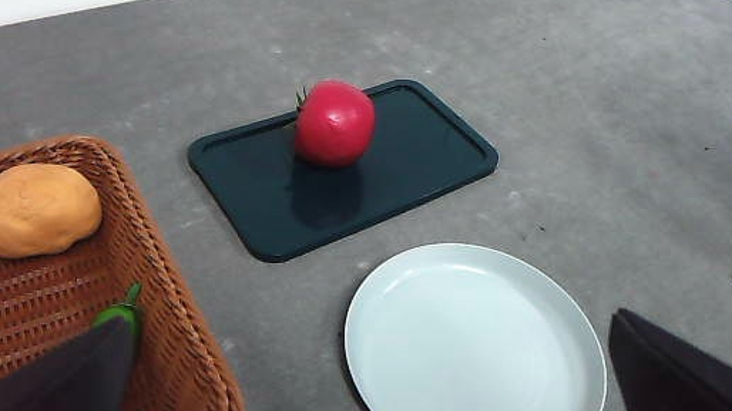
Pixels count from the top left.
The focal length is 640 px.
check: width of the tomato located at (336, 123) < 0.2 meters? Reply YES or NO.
YES.
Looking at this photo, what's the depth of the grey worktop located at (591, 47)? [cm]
84.1 centimeters.
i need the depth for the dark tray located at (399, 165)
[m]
0.620 meters.
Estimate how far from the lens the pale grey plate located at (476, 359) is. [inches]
18.5 inches.
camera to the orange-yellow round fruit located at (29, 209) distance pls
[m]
0.441 meters.
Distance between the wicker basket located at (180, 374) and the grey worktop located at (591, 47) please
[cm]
66.5 centimeters.
